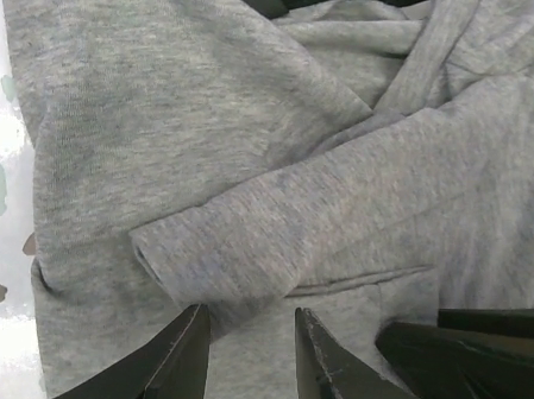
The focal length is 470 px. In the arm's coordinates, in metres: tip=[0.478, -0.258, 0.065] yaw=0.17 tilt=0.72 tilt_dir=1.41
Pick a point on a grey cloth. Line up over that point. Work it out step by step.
Grey cloth: pixel (368, 164)
Where the gripper would land: (241, 302)
Gap right in the picture ≈ 0.051 m
Gap up in the picture ≈ 0.047 m
Picture right, in the arm's axes = (cos(yaw), sin(yaw)) = (cos(0.17), sin(0.17)) = (0.986, 0.169)
Picture up, in the arm's axes = (-sin(yaw), cos(yaw)) = (-0.169, 0.986)
Move = gap right · picture right + gap up · picture up = 0.051 · (0.986, 0.169) + 0.047 · (-0.169, 0.986) = (0.042, 0.055) m
New position = tip + move = (0.478, -0.258) + (0.042, 0.055) = (0.520, -0.203) m
Distance to move = √(0.042² + 0.055²) = 0.069 m
Already lined up (within 0.02 m)? 0.069 ≥ 0.02, so no
